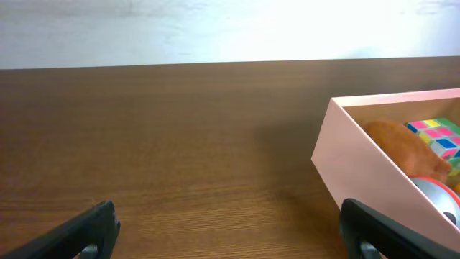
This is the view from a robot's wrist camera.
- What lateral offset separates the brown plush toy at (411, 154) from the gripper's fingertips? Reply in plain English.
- Lining my fingers up with the brown plush toy at (411, 154) takes a sideways move of 18.0 centimeters right.
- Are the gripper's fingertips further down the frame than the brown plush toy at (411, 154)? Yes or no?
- Yes.
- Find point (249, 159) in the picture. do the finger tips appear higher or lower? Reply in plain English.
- In the picture, the finger tips appear lower than point (249, 159).
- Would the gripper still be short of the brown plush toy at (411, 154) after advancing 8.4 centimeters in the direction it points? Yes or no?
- yes
